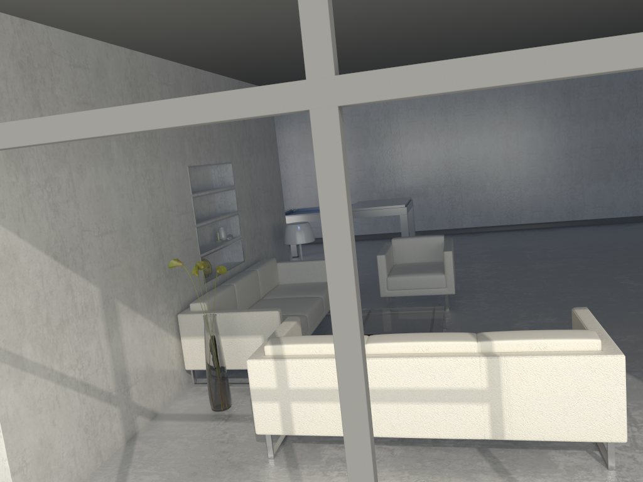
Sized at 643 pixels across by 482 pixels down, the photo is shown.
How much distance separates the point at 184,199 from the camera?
14.6 feet

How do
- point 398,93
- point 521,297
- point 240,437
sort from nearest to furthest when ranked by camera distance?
1. point 398,93
2. point 240,437
3. point 521,297

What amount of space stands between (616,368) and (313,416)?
1.51 meters

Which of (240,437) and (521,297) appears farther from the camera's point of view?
(521,297)

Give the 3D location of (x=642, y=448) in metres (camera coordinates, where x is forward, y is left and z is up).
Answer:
(2.85, -1.64, -1.06)

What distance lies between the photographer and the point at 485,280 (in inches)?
259

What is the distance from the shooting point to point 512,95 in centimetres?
943

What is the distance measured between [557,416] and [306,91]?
93.8 inches

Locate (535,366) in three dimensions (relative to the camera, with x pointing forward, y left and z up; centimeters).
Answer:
(268, -103, -61)

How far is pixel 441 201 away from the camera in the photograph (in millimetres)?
10002

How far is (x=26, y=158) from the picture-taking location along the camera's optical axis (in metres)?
2.84

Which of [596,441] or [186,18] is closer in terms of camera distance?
[596,441]

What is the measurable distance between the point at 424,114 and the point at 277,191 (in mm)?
4207

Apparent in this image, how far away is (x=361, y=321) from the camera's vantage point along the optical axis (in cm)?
100

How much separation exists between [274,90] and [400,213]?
6.98 metres

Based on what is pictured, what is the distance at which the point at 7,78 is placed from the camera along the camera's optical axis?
2756 millimetres

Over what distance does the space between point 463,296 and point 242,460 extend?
11.6 ft

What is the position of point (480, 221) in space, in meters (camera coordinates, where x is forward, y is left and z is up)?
(9.91, -2.82, 0.35)

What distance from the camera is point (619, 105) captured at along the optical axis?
9.09m

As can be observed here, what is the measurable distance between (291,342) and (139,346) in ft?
4.06

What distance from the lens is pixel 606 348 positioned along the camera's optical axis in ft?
8.79

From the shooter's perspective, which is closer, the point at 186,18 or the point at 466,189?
the point at 186,18

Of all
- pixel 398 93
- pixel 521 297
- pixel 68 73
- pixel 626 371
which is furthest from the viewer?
pixel 521 297
